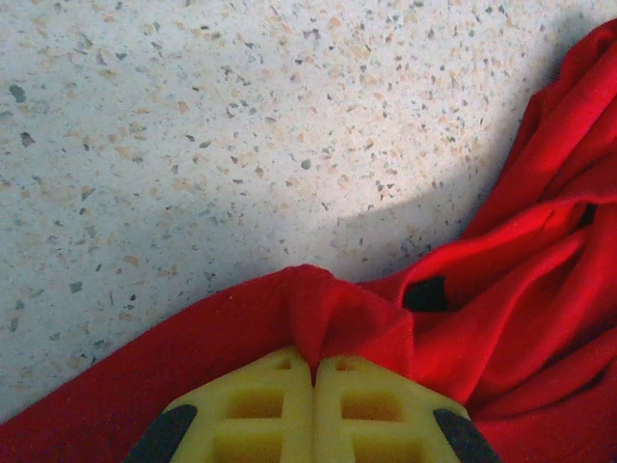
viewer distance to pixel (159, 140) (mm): 106
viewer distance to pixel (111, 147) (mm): 102
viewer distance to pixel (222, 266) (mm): 111
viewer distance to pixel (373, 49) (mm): 130
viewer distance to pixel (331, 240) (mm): 123
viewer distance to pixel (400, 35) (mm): 134
